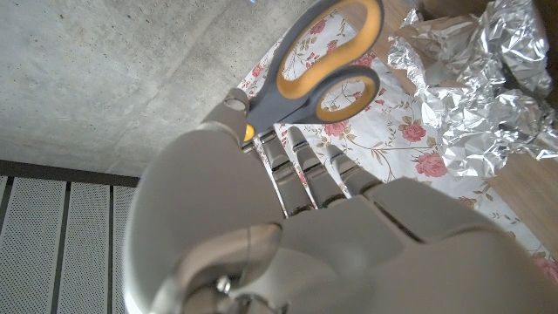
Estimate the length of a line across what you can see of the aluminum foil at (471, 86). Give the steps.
Physical size ≈ 19.0 cm
Edges: (463, 16), (483, 176)
Apparent size = sqrt((483 - 463)^2 + (176 - 16)^2) = 161 px
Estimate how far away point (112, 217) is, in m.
1.189
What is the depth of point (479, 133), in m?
0.254
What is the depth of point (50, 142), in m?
0.967
